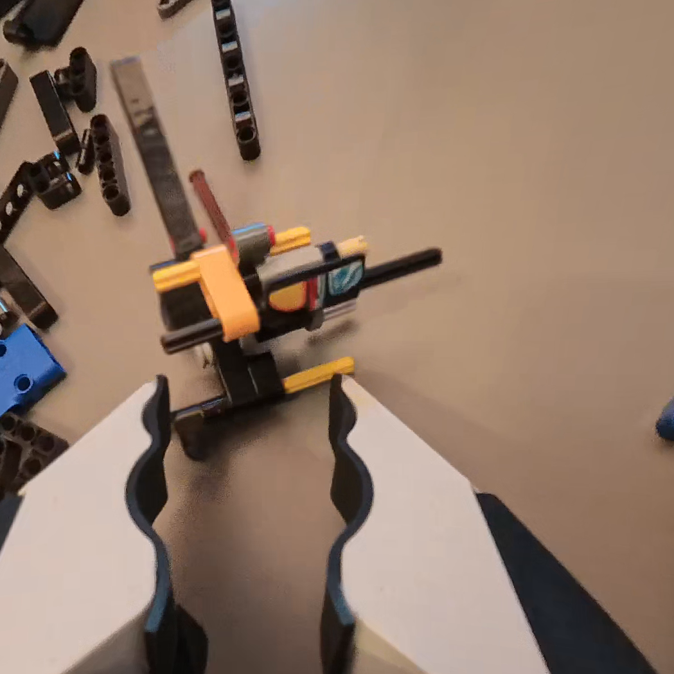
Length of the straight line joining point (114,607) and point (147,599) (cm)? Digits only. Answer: 0.5
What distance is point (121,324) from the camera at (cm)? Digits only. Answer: 16.8
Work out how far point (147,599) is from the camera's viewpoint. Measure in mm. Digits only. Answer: 63
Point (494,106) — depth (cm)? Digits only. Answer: 19.5
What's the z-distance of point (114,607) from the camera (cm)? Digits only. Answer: 6.1
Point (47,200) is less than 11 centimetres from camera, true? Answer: Nope
